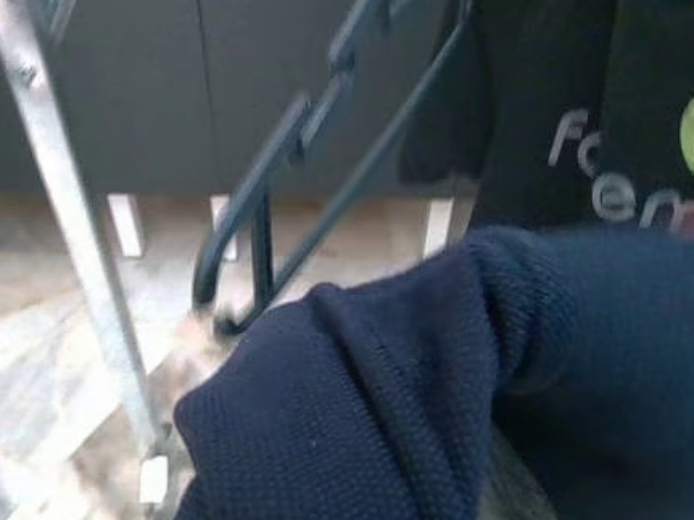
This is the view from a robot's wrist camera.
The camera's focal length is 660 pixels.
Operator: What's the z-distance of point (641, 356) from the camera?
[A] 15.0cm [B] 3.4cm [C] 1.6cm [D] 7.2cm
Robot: D
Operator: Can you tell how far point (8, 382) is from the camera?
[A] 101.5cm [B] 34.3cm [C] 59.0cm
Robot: A
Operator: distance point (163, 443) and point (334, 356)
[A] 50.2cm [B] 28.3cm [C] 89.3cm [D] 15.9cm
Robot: A
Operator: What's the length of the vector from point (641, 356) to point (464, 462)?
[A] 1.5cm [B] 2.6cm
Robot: B
